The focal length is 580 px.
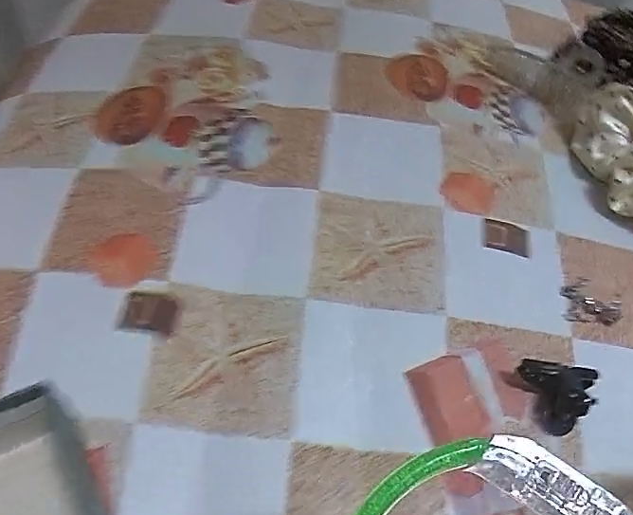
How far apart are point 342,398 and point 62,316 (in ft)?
0.417

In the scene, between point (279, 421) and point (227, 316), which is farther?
point (227, 316)

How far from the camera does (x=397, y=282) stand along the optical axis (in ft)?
0.874

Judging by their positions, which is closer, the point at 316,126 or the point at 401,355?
the point at 401,355

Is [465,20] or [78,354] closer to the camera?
[78,354]

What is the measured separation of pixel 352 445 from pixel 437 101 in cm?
22.5

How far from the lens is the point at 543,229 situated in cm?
29.8

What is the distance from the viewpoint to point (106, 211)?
0.904 ft

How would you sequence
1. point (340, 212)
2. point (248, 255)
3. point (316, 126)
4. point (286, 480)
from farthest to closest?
point (316, 126) → point (340, 212) → point (248, 255) → point (286, 480)

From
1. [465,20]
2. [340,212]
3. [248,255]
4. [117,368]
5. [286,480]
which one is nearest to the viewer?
[286,480]

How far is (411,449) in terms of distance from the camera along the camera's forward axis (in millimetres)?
219

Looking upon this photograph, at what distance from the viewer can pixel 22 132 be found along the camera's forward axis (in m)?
0.307

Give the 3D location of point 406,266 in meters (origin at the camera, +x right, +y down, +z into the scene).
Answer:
(0.041, 0.004, 0.272)

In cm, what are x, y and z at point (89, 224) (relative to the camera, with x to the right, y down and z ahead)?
(-10.8, -2.1, 27.0)

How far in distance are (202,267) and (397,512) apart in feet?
0.444

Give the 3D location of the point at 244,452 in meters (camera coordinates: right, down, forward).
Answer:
(-0.028, 0.073, 0.213)

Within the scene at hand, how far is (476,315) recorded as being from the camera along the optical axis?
0.260 meters

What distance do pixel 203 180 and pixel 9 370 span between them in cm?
13.0

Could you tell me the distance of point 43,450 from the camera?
0.199 m

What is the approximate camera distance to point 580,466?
0.221m

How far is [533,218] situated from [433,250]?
6.7cm

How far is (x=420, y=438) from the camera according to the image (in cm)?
22.2

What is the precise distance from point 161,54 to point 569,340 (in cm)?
29.3
